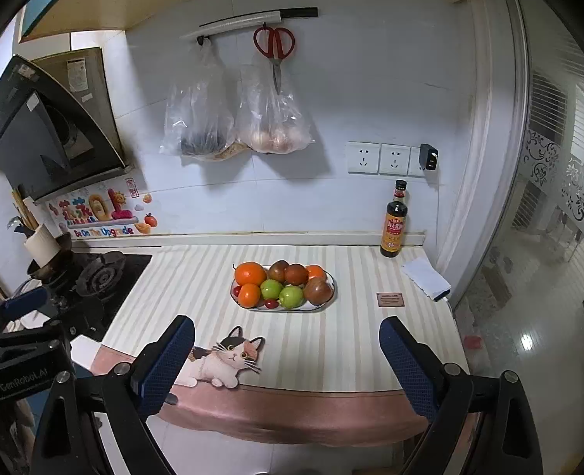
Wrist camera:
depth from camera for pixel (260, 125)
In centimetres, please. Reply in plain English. About 48.1cm.
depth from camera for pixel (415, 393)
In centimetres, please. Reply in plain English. About 7.0cm.
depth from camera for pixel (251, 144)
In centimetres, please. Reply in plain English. About 51.5cm.
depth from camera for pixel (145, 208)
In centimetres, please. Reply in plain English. About 76.6cm.
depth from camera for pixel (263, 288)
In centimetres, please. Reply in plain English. About 58.4cm.
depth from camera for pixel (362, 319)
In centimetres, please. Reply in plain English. About 54.5cm.
